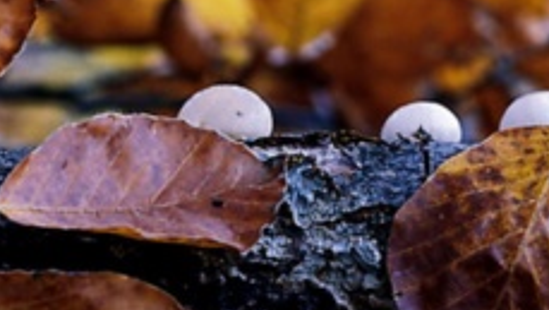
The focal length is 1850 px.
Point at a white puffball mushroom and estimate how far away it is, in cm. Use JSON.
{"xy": [228, 111], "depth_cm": 41.4}
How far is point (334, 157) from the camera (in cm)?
40.0
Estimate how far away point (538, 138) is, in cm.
38.2
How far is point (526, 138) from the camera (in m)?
0.381
